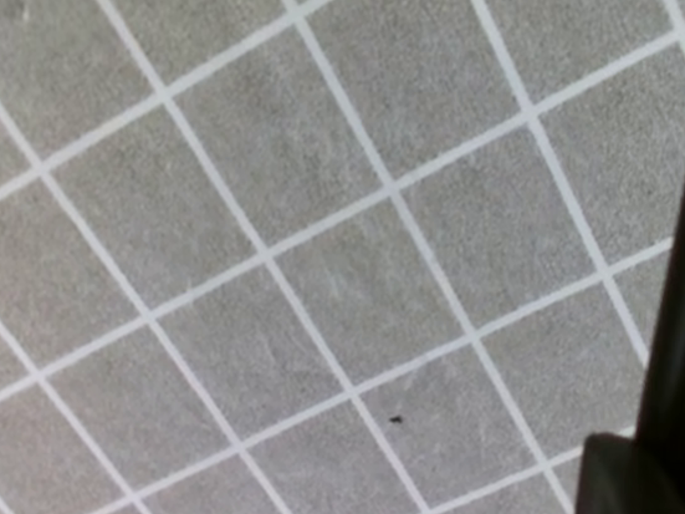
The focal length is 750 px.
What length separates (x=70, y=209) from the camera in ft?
0.66

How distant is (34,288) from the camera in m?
0.21

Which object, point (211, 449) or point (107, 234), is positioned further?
point (211, 449)

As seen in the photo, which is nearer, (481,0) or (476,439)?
(481,0)

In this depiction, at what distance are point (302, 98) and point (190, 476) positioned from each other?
0.12 metres

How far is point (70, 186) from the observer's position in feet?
0.65

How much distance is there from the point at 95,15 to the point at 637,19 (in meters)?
0.13

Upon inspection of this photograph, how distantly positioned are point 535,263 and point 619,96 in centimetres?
4.6

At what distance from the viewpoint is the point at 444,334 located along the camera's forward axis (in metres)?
0.21

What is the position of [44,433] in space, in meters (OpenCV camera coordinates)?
(-0.088, 0.052, 0.224)

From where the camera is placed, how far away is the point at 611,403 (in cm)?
21.4

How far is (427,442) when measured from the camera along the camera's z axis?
0.22m

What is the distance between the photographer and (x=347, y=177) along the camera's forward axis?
194mm

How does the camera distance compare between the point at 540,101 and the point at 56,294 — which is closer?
the point at 540,101

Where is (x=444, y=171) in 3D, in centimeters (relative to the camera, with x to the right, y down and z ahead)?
(2.6, -2.2, 19.3)

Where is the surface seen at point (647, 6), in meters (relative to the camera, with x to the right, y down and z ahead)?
(0.070, -0.058, 0.179)

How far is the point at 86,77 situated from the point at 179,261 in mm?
51

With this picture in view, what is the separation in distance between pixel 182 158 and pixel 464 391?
10.0cm

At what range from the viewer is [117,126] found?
0.19 metres

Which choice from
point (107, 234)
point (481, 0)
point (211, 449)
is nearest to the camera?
point (481, 0)

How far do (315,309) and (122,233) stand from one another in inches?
2.16

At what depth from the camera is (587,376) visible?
0.693 ft

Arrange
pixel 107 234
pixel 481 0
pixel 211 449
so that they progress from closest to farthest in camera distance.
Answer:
pixel 481 0
pixel 107 234
pixel 211 449
